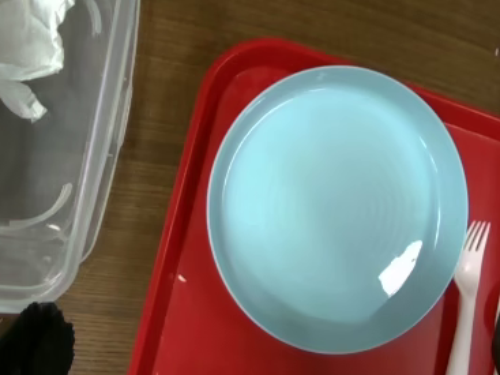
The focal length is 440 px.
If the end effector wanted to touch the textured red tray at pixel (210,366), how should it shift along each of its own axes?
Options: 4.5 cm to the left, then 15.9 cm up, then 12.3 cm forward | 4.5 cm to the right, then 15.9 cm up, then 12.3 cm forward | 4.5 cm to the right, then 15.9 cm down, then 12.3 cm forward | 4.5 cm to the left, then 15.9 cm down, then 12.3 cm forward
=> 4.5 cm to the left, then 15.9 cm down, then 12.3 cm forward
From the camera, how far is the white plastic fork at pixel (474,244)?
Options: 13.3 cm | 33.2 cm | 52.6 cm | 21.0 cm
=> 33.2 cm
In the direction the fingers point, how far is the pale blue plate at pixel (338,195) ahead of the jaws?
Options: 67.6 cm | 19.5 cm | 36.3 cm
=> 19.5 cm
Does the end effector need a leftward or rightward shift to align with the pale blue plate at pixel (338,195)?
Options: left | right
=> right
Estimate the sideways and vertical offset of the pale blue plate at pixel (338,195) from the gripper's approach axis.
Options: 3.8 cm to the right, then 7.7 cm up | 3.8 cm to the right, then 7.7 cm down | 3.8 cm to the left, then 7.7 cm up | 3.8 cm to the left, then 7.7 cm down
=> 3.8 cm to the right, then 7.7 cm down
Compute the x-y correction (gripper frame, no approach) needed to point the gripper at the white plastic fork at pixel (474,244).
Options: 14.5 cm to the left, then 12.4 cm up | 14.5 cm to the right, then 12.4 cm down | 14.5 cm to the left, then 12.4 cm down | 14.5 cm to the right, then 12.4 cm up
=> 14.5 cm to the right, then 12.4 cm down
